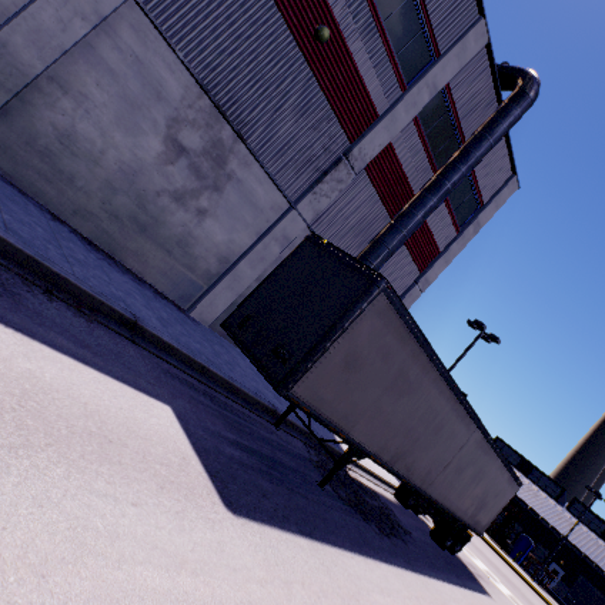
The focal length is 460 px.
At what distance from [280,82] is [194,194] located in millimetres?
4121

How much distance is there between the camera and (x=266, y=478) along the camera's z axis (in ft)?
26.7

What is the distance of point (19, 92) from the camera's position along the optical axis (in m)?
10.3

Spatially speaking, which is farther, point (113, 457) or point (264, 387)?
point (264, 387)

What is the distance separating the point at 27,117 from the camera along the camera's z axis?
35.2 ft

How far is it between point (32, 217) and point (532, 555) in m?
56.6

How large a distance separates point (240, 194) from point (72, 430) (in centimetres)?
1059

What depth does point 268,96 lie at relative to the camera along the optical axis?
13333 millimetres

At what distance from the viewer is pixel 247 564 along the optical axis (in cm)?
517

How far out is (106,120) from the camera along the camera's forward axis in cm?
1154

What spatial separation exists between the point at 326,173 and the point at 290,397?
948 cm

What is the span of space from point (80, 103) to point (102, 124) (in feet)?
2.01

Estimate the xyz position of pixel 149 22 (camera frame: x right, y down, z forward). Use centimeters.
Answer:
(-352, -658, 1100)

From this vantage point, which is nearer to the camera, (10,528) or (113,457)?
(10,528)

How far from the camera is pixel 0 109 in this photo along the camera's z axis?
405 inches

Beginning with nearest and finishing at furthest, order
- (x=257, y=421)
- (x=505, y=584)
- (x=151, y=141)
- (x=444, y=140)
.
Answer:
1. (x=257, y=421)
2. (x=151, y=141)
3. (x=444, y=140)
4. (x=505, y=584)

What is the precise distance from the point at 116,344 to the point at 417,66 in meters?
13.9

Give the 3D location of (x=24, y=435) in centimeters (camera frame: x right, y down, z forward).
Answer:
(-234, 114, 421)

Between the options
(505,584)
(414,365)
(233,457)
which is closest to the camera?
(233,457)

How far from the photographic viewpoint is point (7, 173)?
36.3 feet

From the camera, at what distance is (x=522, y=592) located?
26836 mm

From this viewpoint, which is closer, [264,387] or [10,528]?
[10,528]

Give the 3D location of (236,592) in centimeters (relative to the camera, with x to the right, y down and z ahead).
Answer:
(-61, 280, 455)
